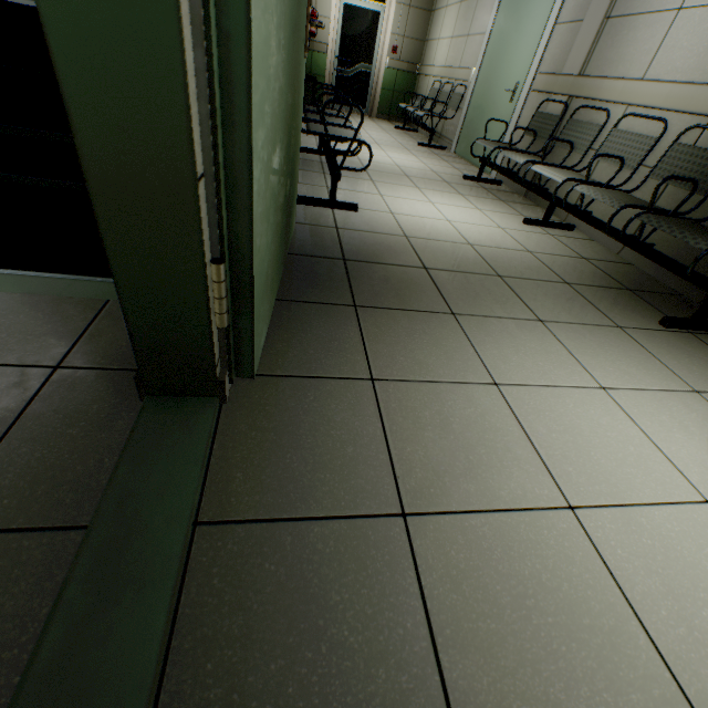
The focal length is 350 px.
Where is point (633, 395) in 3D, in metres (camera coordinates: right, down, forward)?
(1.17, 0.17, 1.48)

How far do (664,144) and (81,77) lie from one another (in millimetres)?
3777

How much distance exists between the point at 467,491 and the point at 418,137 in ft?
26.1

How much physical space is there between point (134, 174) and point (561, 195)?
427 centimetres

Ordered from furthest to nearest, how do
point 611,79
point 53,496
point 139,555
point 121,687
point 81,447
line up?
point 611,79, point 81,447, point 53,496, point 139,555, point 121,687

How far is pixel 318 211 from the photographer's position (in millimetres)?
2623

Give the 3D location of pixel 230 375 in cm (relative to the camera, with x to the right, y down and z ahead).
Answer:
(-38, 7, 109)

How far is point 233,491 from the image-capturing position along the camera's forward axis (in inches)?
34.6

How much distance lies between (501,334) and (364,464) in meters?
1.04

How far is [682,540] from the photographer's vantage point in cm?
99

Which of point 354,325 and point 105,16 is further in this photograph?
point 354,325

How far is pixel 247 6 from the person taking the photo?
0.60 metres

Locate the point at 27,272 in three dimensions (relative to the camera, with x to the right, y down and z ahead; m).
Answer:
(-1.20, -0.30, 1.30)

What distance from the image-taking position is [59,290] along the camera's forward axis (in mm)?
1343

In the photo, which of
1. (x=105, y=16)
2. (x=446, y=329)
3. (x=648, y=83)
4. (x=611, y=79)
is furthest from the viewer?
(x=611, y=79)

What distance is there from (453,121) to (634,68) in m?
3.88

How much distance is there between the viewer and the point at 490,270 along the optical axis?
90.5 inches

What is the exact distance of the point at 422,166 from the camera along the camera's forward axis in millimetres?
4781

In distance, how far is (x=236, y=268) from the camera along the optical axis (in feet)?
2.97

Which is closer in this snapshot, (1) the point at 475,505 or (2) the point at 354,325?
(1) the point at 475,505

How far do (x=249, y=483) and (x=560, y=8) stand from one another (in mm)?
5690

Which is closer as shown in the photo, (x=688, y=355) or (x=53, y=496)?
(x=53, y=496)

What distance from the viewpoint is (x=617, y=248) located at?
3.07m
